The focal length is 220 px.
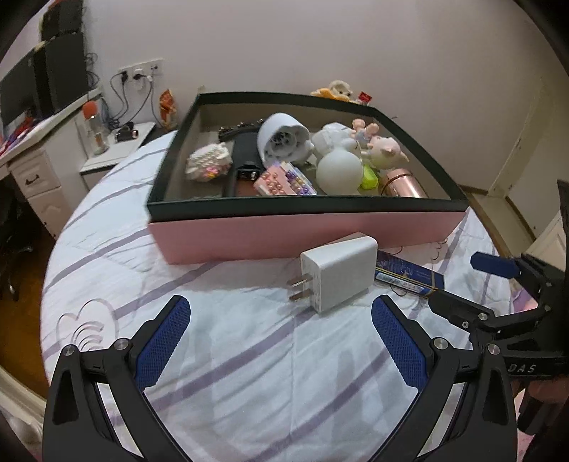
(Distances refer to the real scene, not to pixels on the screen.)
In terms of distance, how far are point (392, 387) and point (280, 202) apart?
144 millimetres

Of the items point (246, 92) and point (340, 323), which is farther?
point (246, 92)

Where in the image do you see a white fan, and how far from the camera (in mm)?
[282, 140], 207 mm

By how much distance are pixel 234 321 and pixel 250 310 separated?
1.3 cm

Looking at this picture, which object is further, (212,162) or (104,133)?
(104,133)

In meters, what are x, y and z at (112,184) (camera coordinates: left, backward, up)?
(0.197, -0.192, 0.054)

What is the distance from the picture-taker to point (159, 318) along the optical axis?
0.079m

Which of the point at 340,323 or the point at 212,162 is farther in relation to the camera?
the point at 212,162

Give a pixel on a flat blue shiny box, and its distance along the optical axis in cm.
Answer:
(408, 275), 15.4 cm

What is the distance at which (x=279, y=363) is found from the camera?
0.115 meters

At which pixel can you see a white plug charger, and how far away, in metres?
[338,279], 0.132 metres

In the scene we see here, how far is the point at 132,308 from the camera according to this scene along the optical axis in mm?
118

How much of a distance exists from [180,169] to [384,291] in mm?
204

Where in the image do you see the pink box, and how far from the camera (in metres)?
(284, 235), 0.145 metres

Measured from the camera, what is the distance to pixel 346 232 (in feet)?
0.505

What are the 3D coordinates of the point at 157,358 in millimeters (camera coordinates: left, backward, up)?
(51, -67, -52)

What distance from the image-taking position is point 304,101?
0.943 ft

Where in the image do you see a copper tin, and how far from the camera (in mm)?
(403, 184), 183 mm

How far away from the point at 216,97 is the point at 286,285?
0.881 ft

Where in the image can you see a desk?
[37, 141]

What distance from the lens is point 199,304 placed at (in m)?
0.132

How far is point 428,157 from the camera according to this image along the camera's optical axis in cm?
21.7

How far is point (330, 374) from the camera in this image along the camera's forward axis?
0.370ft
